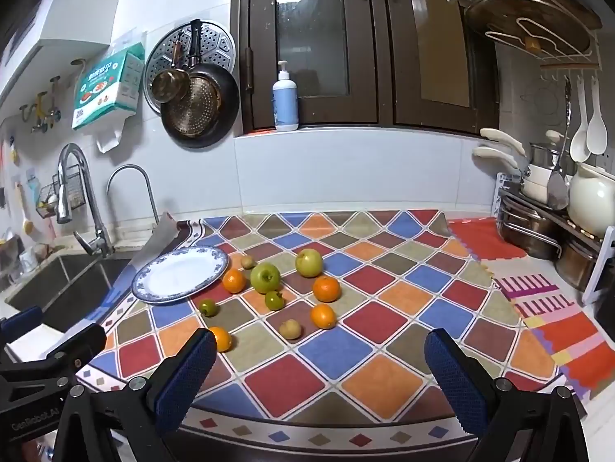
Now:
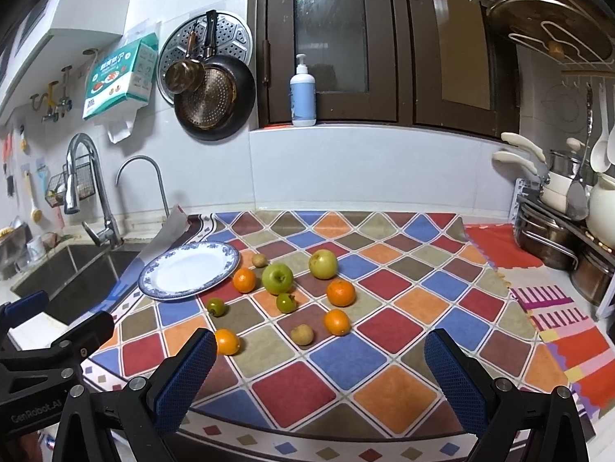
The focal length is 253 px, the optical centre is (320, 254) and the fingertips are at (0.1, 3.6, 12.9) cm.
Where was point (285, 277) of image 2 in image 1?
[273, 276]
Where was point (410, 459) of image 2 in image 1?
[399, 442]
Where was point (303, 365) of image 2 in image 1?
[292, 358]
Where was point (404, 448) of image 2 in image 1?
[393, 432]
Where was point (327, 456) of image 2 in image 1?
[319, 442]
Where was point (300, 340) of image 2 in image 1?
[289, 334]
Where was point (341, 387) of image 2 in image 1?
[330, 377]
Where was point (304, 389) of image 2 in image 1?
[295, 380]
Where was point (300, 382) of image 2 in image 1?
[290, 373]
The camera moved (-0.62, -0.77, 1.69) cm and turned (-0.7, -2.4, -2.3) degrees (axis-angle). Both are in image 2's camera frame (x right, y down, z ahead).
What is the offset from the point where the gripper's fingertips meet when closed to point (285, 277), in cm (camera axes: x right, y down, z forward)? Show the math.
Same point in image 1: (273, 276)
Lens distortion: small
Without the rotation = (273, 276) rotated by (0.7, 2.4, 2.3) degrees = (283, 271)
Shift in y = 271 - 277 = -6 px, too small to triangulate
Estimated depth ≈ 37.9 cm
Right of the camera = (x - centre x) * depth / focal length = (285 - 320) * 37.9 / 253 = -5.2 cm
Down from the camera = (y - centre y) * depth / focal length = (277 - 254) * 37.9 / 253 = 3.4 cm
From the fingertips = (right, down, depth) - fingertips = (-5.2, 3.4, 37.9) - (0.1, 3.6, 12.9) = (-5.3, -0.2, 25.0) cm
Between the fingers? no
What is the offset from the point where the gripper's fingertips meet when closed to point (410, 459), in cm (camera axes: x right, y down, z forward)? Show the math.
Same point in image 1: (399, 442)
Lens distortion: too large to triangulate
Estimated depth ≈ 16.0 cm
Right of the camera ≈ 8.0 cm
Down from the camera ≈ 18.3 cm
From the fingertips = (right, down, depth) - fingertips = (8.0, 18.3, 16.0) - (0.1, 3.6, 12.9) = (7.9, 14.7, 3.1) cm
Between the fingers? no
